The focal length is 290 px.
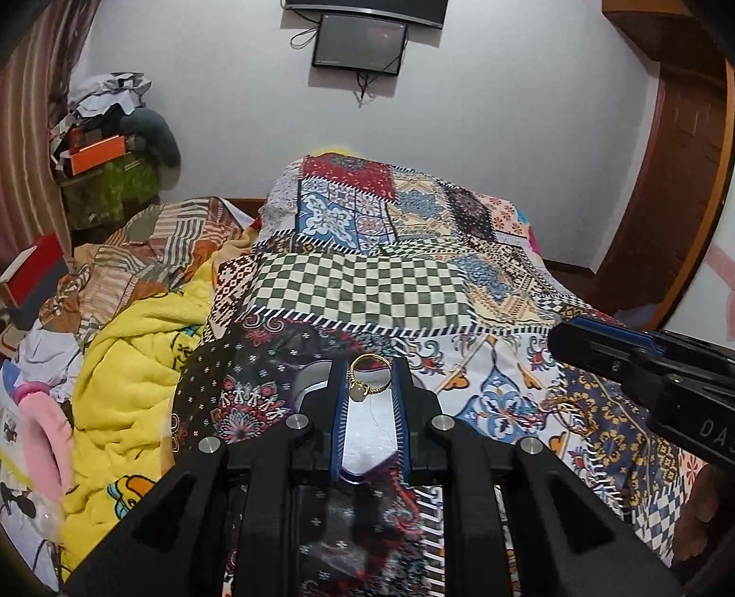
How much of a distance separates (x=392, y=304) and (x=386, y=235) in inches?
12.52

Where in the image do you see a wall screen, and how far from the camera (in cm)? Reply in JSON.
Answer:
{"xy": [359, 44], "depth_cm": 92.2}

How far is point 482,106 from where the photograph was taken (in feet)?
3.90

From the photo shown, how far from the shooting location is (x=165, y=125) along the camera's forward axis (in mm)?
971

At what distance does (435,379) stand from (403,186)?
60.6 centimetres

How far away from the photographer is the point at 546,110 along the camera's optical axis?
3.843ft

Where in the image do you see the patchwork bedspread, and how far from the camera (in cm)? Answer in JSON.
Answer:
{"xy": [370, 283], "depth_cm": 34.8}

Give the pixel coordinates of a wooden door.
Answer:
[677, 178]

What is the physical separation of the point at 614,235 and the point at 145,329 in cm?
260.3

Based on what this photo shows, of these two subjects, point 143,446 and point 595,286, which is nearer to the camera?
point 143,446

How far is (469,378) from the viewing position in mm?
274

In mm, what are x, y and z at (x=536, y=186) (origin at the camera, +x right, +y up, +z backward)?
(1053, 701, -1497)

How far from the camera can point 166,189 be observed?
130.2 centimetres

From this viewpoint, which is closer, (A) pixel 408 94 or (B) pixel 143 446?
(B) pixel 143 446

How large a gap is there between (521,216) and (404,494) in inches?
35.56

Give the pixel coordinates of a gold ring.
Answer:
(367, 377)

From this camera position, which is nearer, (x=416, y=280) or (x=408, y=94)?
(x=416, y=280)

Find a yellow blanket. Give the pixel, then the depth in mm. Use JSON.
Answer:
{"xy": [130, 382], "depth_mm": 242}

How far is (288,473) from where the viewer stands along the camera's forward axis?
61 mm

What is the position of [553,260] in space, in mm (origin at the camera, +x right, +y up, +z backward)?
(1431, 287, -1893)

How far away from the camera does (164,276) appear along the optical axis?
57.7 cm

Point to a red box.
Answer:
(33, 273)

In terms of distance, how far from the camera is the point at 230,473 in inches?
2.48
